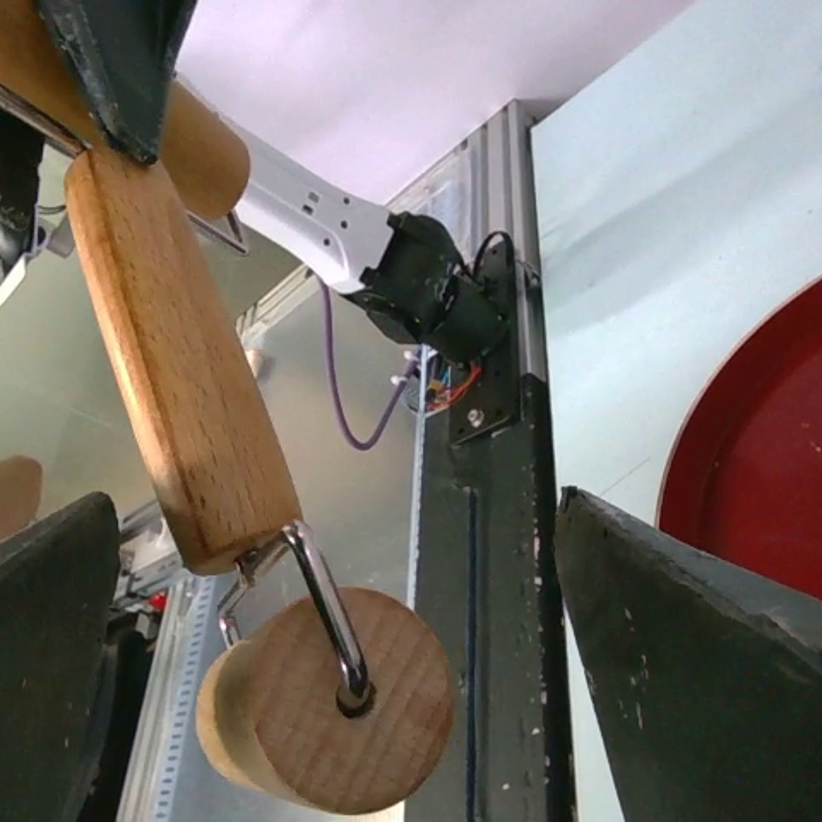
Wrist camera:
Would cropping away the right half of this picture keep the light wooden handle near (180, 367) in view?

yes

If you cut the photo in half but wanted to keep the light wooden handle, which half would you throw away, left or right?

right

